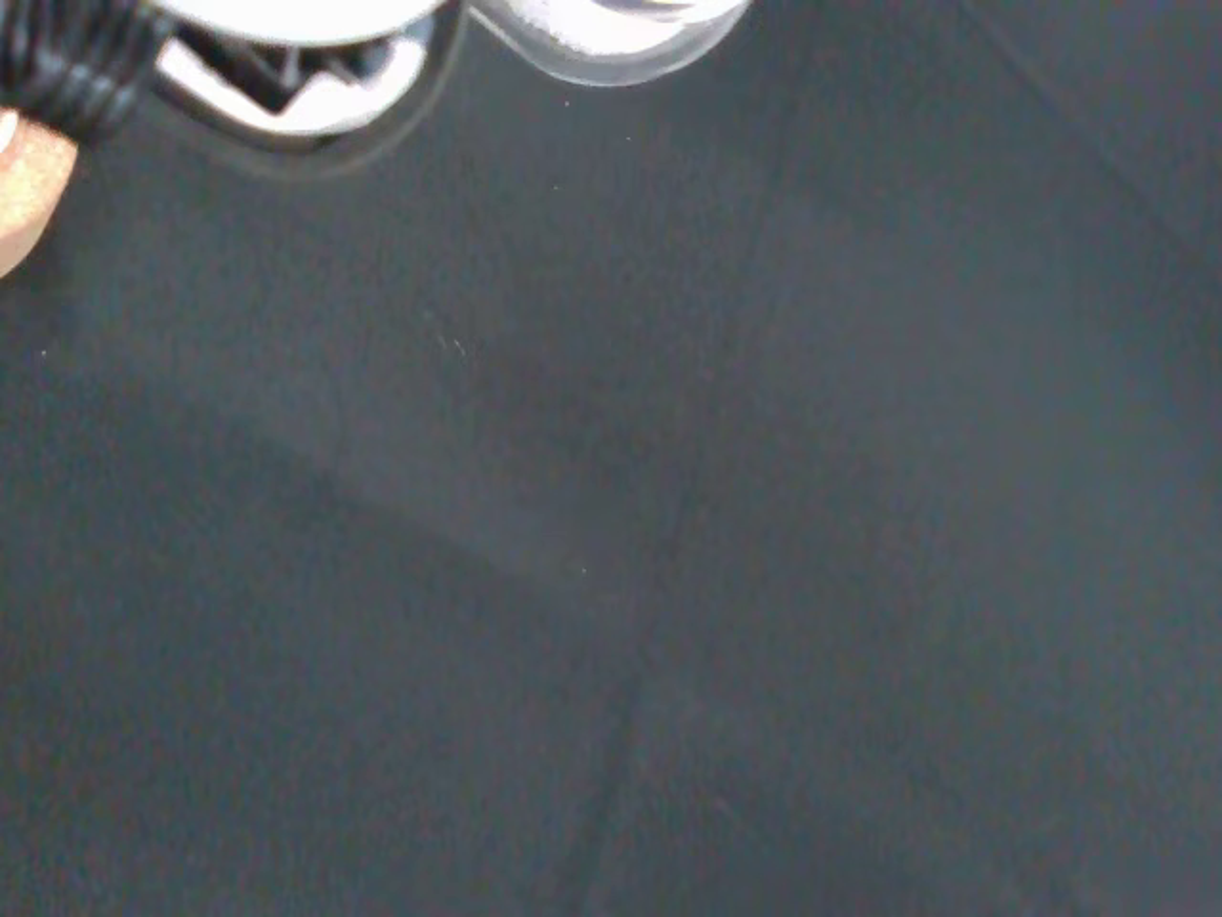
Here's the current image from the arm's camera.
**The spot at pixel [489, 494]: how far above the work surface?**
0.0 cm

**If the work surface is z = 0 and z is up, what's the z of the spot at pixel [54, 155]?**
3.5 cm

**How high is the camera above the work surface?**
29.4 cm

